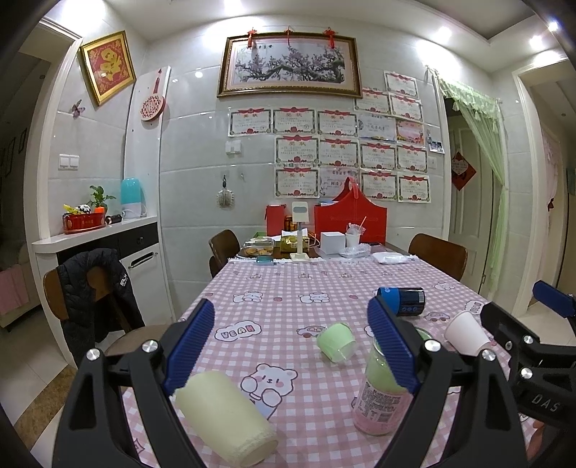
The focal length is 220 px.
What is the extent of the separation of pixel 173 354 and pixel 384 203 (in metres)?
1.487

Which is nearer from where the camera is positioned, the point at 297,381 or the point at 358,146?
the point at 297,381

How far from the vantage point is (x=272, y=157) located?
1.308 metres

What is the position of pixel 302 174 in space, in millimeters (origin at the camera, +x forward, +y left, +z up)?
(1330, -82, 412)

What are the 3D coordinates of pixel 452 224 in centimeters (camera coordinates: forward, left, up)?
(197.6, -180.9, 18.1)

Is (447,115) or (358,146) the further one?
(447,115)

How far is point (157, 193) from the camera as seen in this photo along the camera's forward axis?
4.328 ft

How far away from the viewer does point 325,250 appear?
3.321ft

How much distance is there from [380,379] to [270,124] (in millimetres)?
1415

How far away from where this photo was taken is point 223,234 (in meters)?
1.084

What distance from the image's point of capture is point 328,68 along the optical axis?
45.59 inches

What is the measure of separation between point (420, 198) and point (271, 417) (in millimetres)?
1567

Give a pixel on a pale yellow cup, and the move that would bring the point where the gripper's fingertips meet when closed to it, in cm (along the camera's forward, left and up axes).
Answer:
[225,418], offset (2.2, 6.0, -13.2)

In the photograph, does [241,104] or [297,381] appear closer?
[297,381]

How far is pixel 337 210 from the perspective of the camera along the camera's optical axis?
1171mm

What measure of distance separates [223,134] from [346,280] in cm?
117.6

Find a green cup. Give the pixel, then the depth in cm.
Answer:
(337, 342), 31.2 cm

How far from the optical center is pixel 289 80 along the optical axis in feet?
3.883

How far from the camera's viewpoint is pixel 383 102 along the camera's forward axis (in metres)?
1.217
